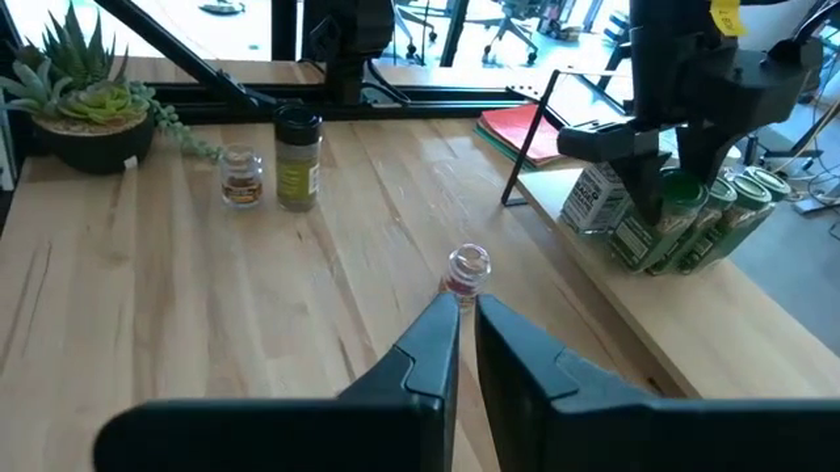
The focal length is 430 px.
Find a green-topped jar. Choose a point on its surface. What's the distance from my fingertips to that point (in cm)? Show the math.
Where the fingertips would meet: pixel (468, 310), depth ~ 10.9 cm
Green-topped jar: pixel (727, 234), depth ~ 41.9 cm
Forward = object depth - fingertip depth = 41.9 - 10.9 = 31.0 cm
Right of the fingertips ~ 28.7 cm
Down from the fingertips ~ -2.2 cm
Total distance = sqrt(forward**2 + right**2 + down**2) = sqrt(31.0**2 + 28.7**2 + (-2.2)**2) = 42.3 cm
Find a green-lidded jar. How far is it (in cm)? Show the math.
Pixel: (643, 241)
Opposite edges: (622, 260), (693, 176)
Span in the image = sqrt((693 - 622)**2 + (260 - 176)**2) = 110 px
Physical span ~ 10.1 cm
Distance from the camera = focal length * physical span / span in the image = 430 * 10.1 / 110 = 39.5 cm
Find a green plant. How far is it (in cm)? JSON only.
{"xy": [103, 104], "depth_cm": 40.2}
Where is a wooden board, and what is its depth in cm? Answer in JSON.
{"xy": [733, 348], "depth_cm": 39.9}
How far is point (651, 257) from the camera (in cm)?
39.8
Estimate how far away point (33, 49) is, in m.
0.390
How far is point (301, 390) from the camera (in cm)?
32.8
